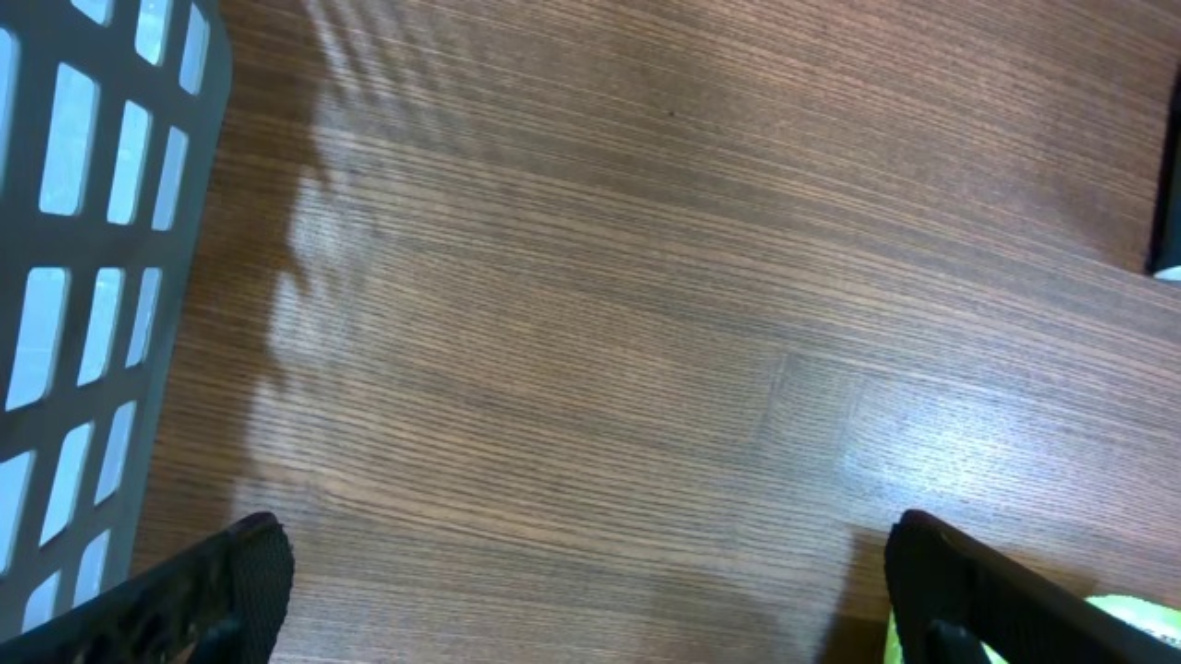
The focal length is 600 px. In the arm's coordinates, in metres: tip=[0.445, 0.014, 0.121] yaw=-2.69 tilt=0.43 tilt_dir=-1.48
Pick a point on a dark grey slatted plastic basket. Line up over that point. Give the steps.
Dark grey slatted plastic basket: pixel (113, 63)
Going straight down, the gripper lands at: (534, 403)
Offset right in the picture ≈ -0.101 m
Offset up in the picture ≈ 0.091 m
Picture right, in the arm's axes = (cos(yaw), sin(yaw)) = (cos(-2.69), sin(-2.69)) = (-0.900, -0.436)
Picture up, in the arm's axes = (-sin(yaw), cos(yaw)) = (0.436, -0.900)
Move = offset right * picture right + offset up * picture up = -0.101 * (-0.900, -0.436) + 0.091 * (0.436, -0.900) = (0.131, -0.038) m
Goal = tip + move = (0.445, 0.014) + (0.131, -0.038) = (0.576, -0.024) m
Distance to move = sqrt(0.131^2 + (-0.038)^2) = 0.136 m
Lined up already (within 0.02 m)? 0.136 >= 0.02, so no
